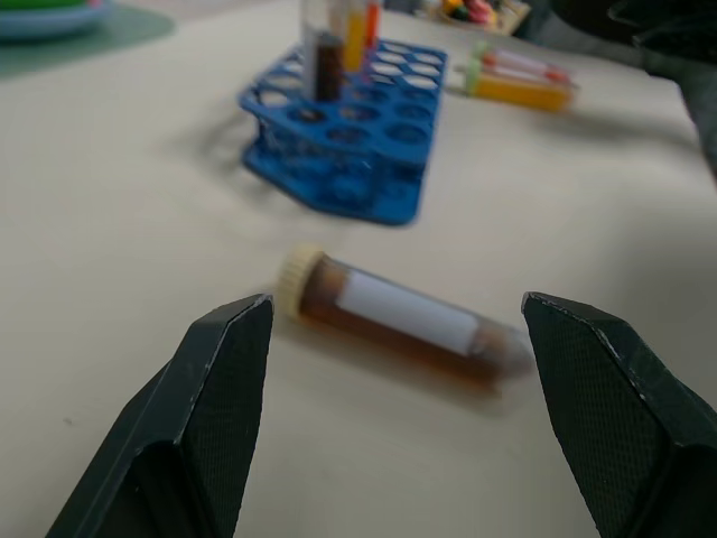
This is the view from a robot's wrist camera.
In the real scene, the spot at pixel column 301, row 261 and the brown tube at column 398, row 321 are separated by 4.8 centimeters, point to point.
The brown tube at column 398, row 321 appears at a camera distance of 17.8 centimeters.
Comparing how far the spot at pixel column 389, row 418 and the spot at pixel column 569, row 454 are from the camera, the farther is the spot at pixel column 389, row 418.
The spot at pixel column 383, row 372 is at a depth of 18.2 centimeters.
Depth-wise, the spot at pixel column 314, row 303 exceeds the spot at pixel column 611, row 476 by 11.5 centimeters.
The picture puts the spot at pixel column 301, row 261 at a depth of 19.1 centimeters.
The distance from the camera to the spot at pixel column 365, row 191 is 26.9 centimeters.
